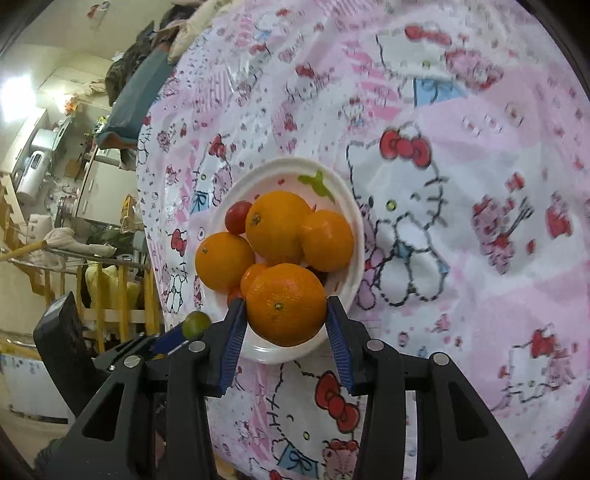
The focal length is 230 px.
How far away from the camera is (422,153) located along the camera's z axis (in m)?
0.134

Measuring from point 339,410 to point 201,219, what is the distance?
0.280 metres

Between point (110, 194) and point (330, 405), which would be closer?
point (330, 405)

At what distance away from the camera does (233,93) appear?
1.109 feet

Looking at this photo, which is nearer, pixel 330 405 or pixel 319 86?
pixel 330 405

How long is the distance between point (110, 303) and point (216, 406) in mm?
1696

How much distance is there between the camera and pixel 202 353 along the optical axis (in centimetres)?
7.4

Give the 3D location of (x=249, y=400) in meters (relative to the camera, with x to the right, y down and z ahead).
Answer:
(-0.041, 0.175, 0.214)

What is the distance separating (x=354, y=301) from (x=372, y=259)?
0.112 ft

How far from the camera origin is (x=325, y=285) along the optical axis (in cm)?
18.4

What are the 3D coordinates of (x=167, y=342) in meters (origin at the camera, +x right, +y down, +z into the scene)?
(-0.113, 0.092, 0.183)

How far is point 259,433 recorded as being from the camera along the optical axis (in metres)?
0.189

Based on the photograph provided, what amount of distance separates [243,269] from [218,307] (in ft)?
0.202

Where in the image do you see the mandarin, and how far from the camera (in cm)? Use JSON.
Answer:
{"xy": [286, 305], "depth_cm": 10.4}

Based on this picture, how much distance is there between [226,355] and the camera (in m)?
0.077

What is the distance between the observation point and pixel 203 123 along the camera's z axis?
0.366 meters

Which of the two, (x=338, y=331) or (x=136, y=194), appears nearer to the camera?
(x=338, y=331)

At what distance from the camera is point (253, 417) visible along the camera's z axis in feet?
0.663
